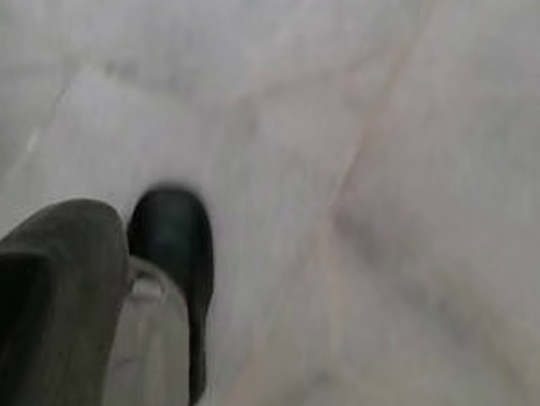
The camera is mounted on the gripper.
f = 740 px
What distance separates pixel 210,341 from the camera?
65.2 centimeters
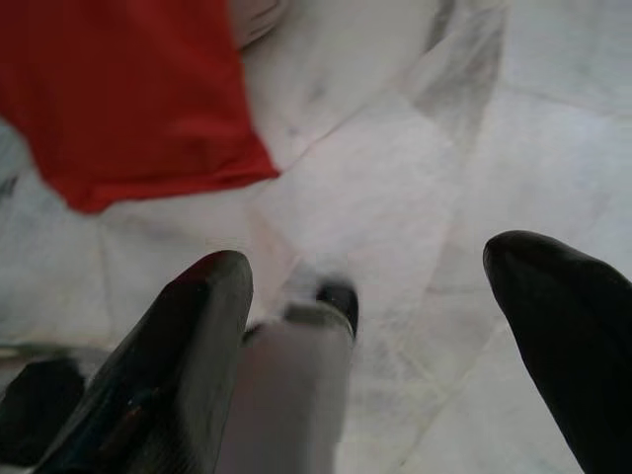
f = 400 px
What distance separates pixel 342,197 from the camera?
63.5 centimeters
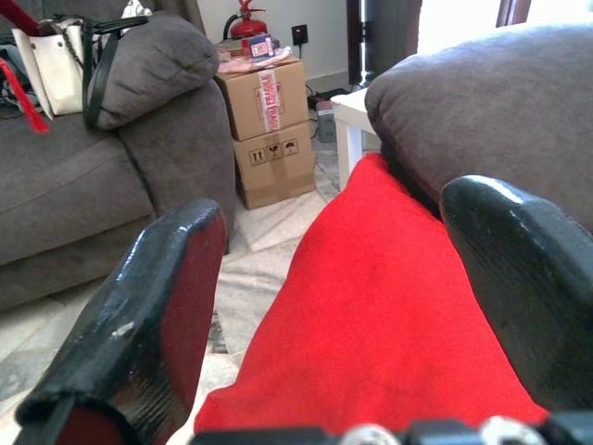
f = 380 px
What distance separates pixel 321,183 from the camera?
131.1 centimeters
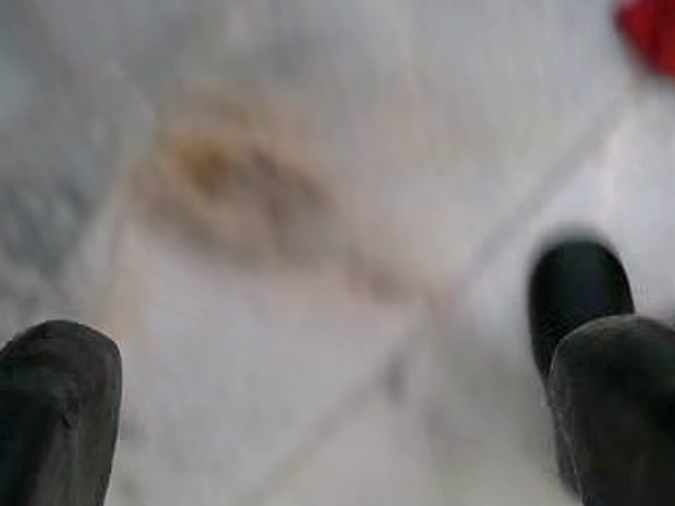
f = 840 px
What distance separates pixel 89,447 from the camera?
8.3 centimeters
